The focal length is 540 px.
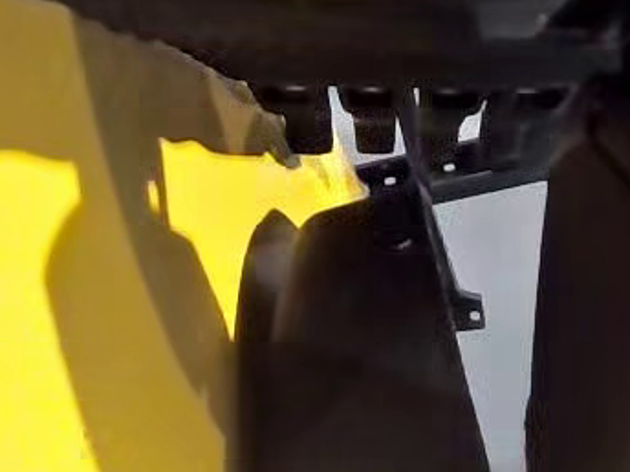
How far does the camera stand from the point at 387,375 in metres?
0.101

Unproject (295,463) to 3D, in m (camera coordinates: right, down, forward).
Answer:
(-0.003, 0.039, 0.097)

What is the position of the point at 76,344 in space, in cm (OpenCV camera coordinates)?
(-2.9, 1.3, 7.2)

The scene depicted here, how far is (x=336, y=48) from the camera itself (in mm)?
63

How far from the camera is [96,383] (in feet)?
0.244

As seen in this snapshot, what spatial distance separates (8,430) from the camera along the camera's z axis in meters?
0.061

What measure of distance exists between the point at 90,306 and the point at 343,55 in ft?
0.150

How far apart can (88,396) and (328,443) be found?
0.042 m

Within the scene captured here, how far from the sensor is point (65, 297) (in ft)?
0.239

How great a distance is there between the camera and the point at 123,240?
8.7 cm

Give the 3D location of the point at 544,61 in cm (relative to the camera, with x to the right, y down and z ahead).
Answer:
(2.7, -2.1, 6.2)

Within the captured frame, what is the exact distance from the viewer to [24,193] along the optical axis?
0.070 m

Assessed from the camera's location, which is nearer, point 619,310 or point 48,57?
point 619,310

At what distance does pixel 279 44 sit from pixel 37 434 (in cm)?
5.0

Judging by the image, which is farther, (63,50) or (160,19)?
(63,50)

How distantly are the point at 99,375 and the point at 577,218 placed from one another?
0.204 ft

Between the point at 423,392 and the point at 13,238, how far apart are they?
6.7 cm

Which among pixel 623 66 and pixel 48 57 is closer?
pixel 623 66

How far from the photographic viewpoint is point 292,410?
102 millimetres

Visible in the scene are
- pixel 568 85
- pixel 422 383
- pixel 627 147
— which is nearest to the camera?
pixel 627 147

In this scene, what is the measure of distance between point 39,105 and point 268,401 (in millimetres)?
62

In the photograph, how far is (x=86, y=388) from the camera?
0.238ft

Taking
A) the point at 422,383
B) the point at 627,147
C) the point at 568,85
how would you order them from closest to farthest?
the point at 627,147 < the point at 568,85 < the point at 422,383
